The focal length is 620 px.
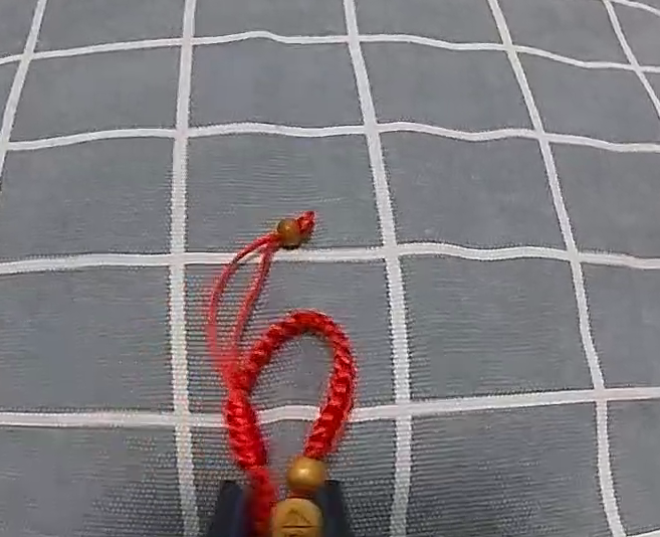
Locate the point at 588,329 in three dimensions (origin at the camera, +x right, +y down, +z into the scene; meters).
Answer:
(0.062, 0.013, 0.140)

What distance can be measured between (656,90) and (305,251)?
0.136 meters

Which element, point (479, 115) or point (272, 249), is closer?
point (272, 249)

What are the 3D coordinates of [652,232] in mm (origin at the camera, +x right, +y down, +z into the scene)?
(89, -12, 156)

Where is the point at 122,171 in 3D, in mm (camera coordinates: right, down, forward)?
(-51, -25, 147)

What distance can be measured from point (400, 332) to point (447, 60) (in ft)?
0.292

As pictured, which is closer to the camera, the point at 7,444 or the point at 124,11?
the point at 7,444

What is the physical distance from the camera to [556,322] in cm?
13.9

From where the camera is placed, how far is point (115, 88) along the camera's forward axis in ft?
0.523

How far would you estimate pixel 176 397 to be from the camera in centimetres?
12.2

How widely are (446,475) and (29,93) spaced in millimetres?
147

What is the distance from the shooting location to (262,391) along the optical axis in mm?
124

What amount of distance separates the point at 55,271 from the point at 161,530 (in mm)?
64

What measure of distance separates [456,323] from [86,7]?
0.483 feet

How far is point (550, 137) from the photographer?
166 millimetres

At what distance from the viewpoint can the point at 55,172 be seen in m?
0.145

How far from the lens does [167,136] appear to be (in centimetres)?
15.3

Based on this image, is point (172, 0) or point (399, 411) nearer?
point (399, 411)

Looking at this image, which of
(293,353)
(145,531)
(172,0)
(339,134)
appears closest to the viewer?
(145,531)

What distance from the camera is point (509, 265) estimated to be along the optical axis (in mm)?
145

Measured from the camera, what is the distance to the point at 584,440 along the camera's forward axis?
0.411 ft

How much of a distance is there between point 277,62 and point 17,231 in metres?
0.084

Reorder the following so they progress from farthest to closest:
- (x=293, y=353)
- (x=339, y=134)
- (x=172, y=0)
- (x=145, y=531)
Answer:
(x=172, y=0) > (x=339, y=134) > (x=293, y=353) > (x=145, y=531)
